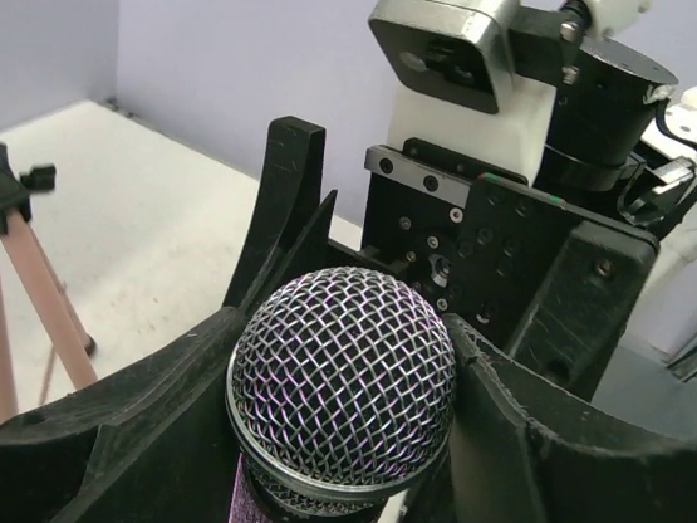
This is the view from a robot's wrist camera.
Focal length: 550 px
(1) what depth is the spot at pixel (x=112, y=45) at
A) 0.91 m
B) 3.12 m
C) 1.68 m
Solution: A
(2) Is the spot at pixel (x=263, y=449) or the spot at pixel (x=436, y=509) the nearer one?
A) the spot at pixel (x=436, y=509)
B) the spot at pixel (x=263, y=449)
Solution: B
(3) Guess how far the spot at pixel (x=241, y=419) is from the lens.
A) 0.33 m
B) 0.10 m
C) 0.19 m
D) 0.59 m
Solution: B
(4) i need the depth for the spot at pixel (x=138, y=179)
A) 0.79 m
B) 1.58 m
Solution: A
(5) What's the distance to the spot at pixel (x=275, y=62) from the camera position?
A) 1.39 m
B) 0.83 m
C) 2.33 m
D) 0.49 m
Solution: B
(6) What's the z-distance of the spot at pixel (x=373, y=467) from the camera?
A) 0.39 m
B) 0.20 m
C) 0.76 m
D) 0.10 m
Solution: D
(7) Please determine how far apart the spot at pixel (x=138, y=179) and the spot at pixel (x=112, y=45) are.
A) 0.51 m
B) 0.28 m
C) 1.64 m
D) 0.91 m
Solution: B
